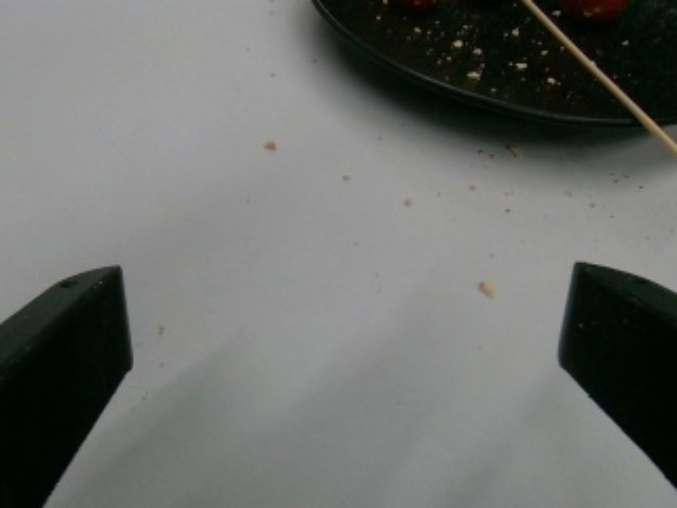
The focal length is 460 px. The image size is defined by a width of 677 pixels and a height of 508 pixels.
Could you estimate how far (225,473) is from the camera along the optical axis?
0.349 feet

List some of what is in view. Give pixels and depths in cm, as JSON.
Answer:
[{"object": "plate", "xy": [527, 70], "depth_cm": 21.0}]

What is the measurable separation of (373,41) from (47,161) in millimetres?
136

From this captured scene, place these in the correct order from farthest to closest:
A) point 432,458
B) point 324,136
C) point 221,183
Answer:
point 324,136 → point 221,183 → point 432,458

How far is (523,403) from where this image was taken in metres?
0.128

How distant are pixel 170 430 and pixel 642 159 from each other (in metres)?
0.204

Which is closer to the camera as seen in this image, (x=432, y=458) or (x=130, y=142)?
(x=432, y=458)

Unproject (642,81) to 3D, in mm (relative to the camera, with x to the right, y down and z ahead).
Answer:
(131, -75, 210)

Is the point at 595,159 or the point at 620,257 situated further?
the point at 595,159

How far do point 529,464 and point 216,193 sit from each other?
123 mm

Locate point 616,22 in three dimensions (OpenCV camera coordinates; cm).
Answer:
(14.1, -11.8, 24.7)

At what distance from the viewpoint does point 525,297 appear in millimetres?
149

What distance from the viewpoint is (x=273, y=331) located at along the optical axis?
130mm

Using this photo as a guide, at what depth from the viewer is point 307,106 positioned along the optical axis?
0.632 ft

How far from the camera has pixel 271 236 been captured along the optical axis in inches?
5.90

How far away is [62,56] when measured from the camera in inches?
7.67

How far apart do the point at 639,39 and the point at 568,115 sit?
10.8 centimetres

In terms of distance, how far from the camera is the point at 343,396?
12.2 cm
